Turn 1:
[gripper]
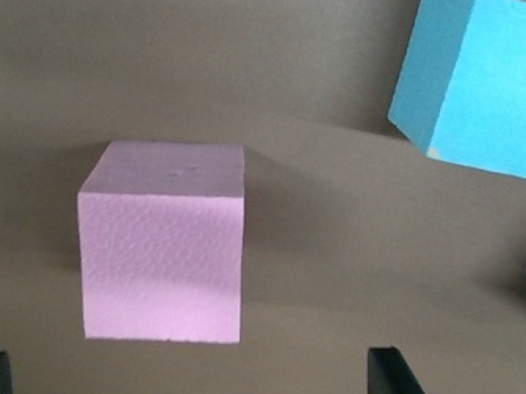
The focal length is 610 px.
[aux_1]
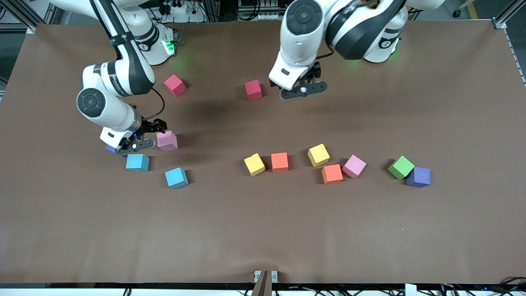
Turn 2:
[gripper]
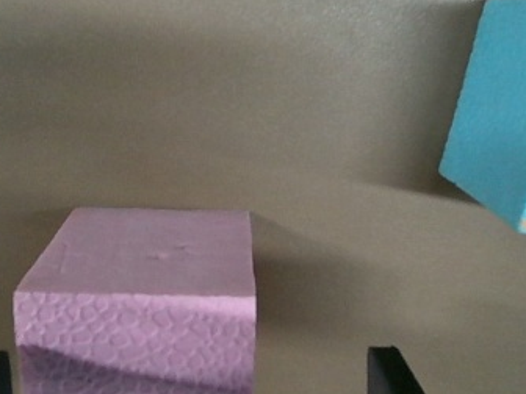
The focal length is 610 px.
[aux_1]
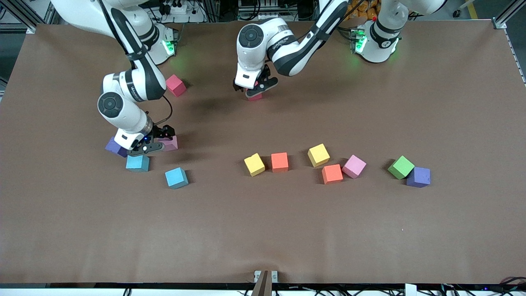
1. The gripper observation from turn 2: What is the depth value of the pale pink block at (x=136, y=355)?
Approx. 14.3 cm
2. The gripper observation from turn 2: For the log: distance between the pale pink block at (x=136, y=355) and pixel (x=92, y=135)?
Approx. 8.1 cm
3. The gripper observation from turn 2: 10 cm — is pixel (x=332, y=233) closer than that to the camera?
No
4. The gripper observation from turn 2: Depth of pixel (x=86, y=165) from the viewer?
Approx. 19.7 cm
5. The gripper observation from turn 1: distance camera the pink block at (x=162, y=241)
Approx. 21.0 cm
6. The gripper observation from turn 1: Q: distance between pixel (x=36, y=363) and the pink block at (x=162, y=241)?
Approx. 14.1 cm
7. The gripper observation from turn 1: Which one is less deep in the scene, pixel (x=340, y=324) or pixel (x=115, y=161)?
Pixel (x=115, y=161)
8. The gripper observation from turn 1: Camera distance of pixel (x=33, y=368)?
Approx. 30.7 cm
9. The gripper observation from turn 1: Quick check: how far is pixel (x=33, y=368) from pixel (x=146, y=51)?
Approx. 17.1 cm
